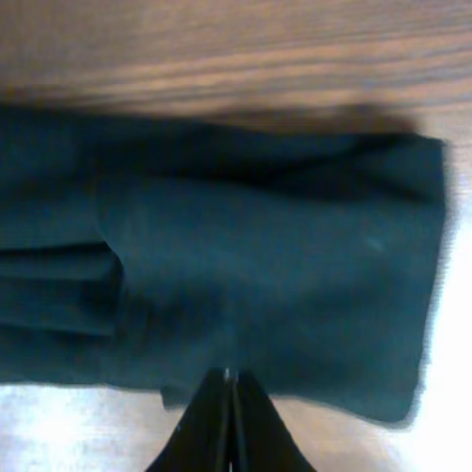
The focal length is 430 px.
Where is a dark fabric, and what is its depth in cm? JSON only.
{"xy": [118, 251], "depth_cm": 19.4}
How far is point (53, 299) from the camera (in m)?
0.223
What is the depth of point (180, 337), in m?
0.206
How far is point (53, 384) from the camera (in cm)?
23.8
